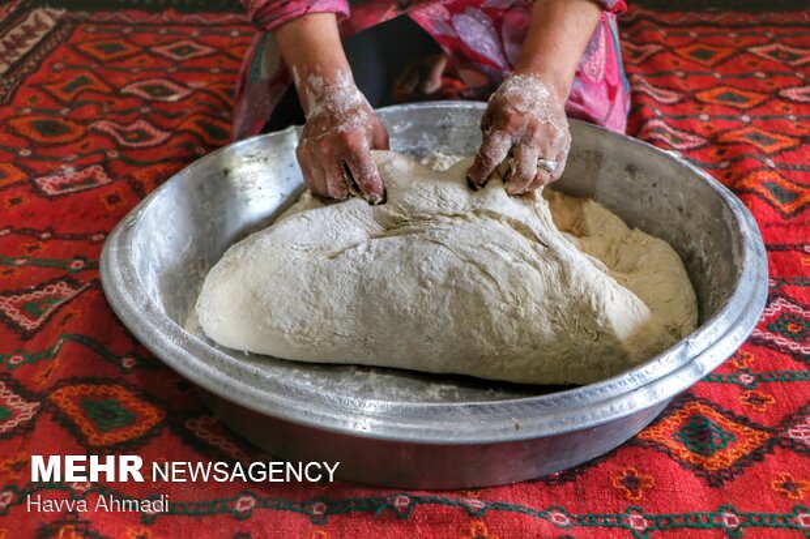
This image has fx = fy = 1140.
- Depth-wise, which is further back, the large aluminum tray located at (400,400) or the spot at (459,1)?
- That would be the spot at (459,1).
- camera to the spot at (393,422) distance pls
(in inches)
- Its depth is about 38.0 in.
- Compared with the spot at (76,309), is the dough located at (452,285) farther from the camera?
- no
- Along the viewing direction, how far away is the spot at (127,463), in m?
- I'd estimate 1.113 m.
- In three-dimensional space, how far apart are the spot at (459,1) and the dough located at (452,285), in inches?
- Approximately 19.9 in.
